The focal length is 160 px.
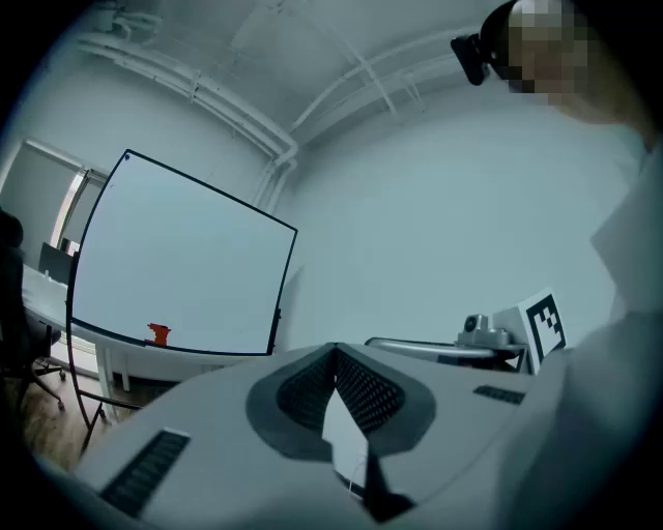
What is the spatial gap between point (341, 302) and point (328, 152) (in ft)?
5.82

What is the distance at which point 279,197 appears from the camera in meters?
1.71

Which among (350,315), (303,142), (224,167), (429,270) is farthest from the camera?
(303,142)

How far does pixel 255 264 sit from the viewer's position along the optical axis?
87.3 centimetres

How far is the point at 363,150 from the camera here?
130.9cm

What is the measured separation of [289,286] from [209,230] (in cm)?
84.1

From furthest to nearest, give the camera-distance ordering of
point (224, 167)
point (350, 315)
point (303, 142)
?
point (303, 142), point (224, 167), point (350, 315)

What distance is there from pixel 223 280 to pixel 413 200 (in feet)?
3.98

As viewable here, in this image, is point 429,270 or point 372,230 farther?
point 372,230

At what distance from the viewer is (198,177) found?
1.08m

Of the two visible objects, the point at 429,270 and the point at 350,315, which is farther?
the point at 350,315

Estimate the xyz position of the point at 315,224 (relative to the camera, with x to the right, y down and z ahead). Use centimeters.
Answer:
(-15.6, -37.3, 141.1)

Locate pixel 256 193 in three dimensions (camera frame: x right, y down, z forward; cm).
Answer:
(-82.6, -77.9, 151.8)

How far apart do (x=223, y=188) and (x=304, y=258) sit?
42.46 inches

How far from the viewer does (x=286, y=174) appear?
1728mm

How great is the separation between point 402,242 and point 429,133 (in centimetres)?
97.3

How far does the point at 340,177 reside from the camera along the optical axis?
138.7 cm

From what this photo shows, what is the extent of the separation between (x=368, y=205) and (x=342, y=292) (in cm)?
65.4

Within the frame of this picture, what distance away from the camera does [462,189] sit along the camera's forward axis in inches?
26.93

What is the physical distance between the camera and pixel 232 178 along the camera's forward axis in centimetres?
132.1

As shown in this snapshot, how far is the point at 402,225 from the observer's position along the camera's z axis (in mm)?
885

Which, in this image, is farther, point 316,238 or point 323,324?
point 316,238

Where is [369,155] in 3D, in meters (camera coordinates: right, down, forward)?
(0.335, -0.987, 1.231)
